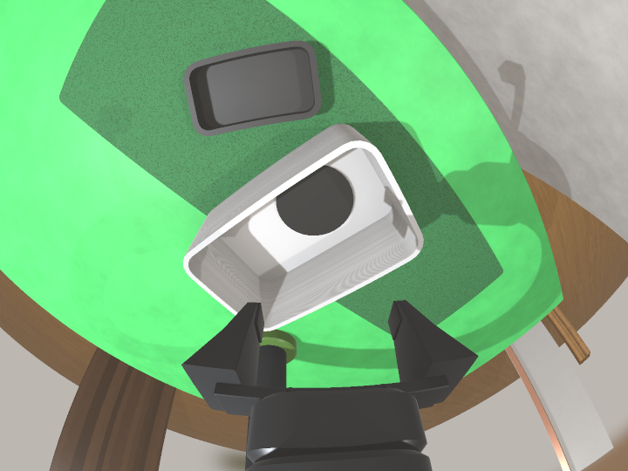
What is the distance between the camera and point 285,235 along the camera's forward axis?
1.058 feet

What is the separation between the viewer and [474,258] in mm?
368

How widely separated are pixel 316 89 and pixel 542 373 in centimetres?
211.2

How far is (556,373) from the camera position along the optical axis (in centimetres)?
110.5

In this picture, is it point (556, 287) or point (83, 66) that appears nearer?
point (83, 66)

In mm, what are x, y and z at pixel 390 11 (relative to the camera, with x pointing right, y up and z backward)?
(76, 222, -197)

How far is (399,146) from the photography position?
0.274 meters

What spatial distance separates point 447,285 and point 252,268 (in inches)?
11.85

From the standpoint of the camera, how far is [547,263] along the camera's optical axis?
0.396 metres

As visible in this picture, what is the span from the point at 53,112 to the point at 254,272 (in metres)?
0.360

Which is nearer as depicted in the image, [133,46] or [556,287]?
[133,46]

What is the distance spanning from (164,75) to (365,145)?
21.7 cm

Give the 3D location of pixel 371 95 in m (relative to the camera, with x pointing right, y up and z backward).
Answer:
(0.058, 0.141, -0.245)

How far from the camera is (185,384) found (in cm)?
53.0

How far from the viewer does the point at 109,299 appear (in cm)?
37.6

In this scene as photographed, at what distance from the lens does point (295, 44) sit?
19.6 cm

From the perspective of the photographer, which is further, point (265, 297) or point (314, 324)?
point (314, 324)
